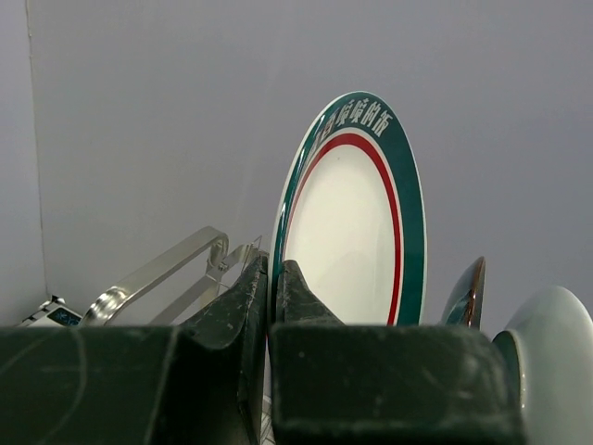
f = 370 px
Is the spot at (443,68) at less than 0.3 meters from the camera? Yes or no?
no
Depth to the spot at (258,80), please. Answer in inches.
18.9 inches
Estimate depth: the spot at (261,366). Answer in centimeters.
10.3 centimeters
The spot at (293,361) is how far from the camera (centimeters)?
3.3 centimeters
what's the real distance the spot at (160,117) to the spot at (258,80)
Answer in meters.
0.168 meters
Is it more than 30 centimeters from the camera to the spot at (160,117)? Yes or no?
yes
